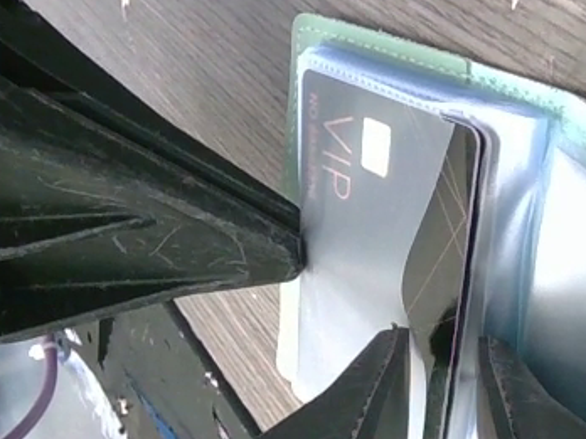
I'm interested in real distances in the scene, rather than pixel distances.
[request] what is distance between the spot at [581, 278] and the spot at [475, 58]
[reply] 5.0 cm
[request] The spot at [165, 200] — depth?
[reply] 16.6 cm
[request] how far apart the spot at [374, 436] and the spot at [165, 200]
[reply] 8.5 cm
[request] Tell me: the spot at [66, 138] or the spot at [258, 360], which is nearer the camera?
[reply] The spot at [66, 138]
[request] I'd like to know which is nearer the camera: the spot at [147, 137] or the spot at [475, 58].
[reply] The spot at [475, 58]
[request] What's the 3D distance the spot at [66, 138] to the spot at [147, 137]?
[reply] 1.9 cm
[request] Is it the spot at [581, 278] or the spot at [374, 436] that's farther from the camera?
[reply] The spot at [581, 278]
